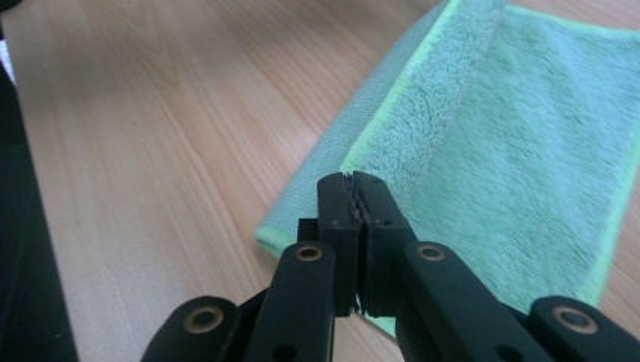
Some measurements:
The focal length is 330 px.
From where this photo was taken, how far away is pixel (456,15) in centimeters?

20.0

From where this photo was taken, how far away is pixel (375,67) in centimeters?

22.3

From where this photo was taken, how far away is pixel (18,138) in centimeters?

21.1

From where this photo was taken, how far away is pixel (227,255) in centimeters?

16.8

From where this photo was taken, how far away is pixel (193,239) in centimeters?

17.3

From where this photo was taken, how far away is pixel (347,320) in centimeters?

15.0

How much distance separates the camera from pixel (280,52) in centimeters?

23.7

